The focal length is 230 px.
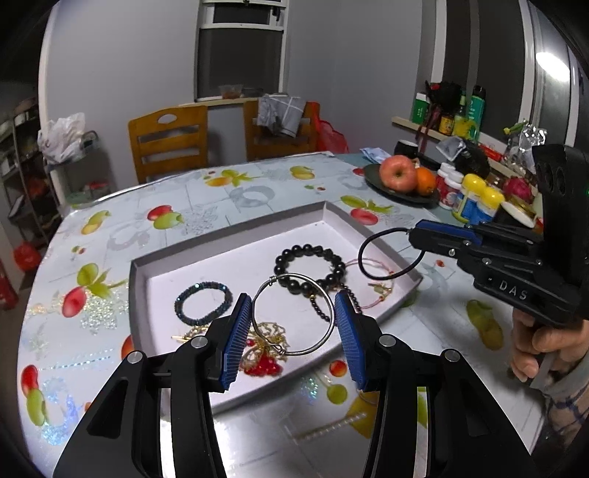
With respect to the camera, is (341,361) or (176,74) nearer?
(341,361)

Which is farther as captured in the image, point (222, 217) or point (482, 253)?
point (222, 217)

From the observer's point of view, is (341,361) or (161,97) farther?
(161,97)

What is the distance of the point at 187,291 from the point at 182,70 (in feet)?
3.88

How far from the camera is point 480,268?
103 millimetres

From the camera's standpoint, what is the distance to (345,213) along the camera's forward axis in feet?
1.06

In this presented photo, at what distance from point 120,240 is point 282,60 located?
1.34 meters

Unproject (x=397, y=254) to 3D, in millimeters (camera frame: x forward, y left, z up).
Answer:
(261, -127, -14)

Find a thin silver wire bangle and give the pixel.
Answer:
(293, 314)

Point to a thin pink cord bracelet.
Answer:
(374,281)

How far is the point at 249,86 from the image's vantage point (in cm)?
109.5

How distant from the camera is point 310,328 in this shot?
0.22 metres

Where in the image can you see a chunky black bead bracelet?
(311,267)

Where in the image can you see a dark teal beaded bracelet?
(203, 303)

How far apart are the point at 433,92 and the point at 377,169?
2.202ft

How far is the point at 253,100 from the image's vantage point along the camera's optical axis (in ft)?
3.19

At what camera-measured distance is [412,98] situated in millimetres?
795

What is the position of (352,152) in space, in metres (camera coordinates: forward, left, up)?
(1.298, -0.357, 0.565)

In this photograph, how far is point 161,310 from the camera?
213mm

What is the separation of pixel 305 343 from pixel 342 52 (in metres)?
1.59

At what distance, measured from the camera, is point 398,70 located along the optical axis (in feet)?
2.57
